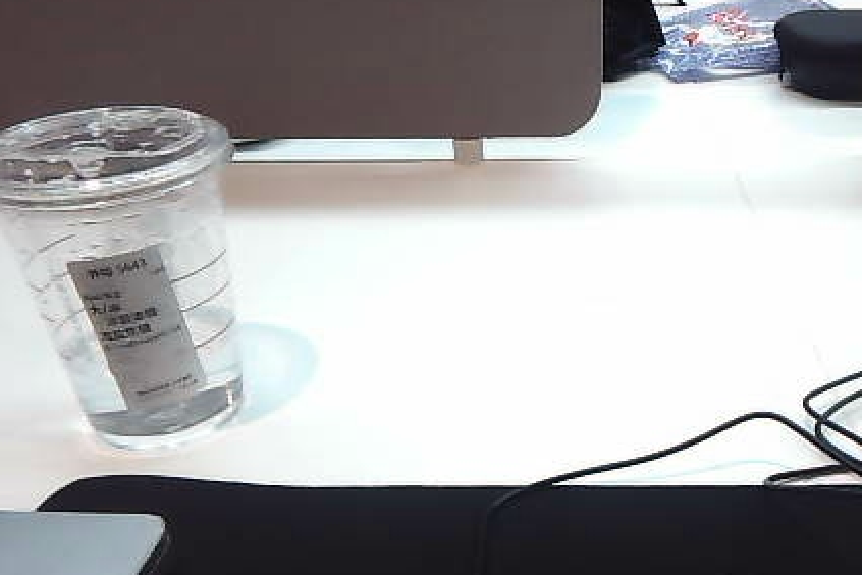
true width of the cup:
76 millimeters
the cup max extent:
136 millimeters
